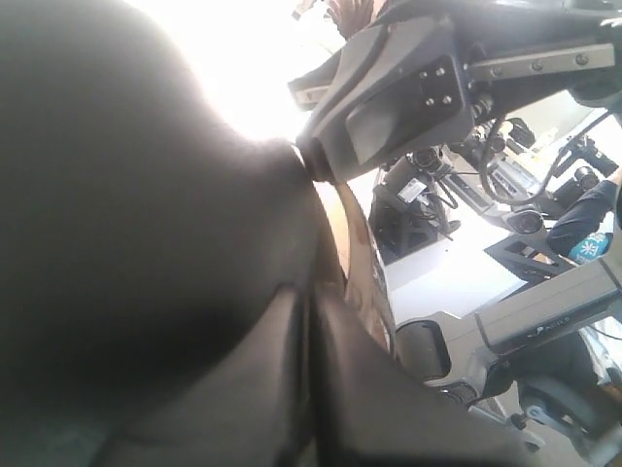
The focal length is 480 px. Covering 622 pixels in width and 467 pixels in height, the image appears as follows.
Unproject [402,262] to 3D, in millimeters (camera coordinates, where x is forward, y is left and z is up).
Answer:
(1380, -272, -147)

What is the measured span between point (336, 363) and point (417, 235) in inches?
50.76

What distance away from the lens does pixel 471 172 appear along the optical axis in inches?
42.44

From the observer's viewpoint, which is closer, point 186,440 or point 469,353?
point 186,440

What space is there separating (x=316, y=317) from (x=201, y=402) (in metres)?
0.039

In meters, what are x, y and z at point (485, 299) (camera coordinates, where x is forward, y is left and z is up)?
(1.189, -0.437, -0.217)

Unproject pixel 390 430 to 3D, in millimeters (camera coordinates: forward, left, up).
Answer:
(56, -9, -25)

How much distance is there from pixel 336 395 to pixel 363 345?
1.7 centimetres

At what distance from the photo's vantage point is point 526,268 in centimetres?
118.5

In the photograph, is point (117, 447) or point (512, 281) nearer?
point (117, 447)

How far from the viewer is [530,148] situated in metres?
2.369

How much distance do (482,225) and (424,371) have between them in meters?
0.860

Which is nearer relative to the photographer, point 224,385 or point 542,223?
point 224,385

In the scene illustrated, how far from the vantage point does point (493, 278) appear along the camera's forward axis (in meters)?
1.212

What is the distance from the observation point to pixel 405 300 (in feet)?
4.321

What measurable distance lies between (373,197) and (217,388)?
1103mm

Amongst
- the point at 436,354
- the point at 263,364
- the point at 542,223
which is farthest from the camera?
the point at 542,223

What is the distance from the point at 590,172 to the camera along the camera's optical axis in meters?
1.435

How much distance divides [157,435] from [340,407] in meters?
0.024

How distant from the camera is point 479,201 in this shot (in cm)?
107.5

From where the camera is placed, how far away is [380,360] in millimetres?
79

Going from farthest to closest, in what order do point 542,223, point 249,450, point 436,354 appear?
1. point 542,223
2. point 436,354
3. point 249,450

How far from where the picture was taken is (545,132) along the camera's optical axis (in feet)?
8.149
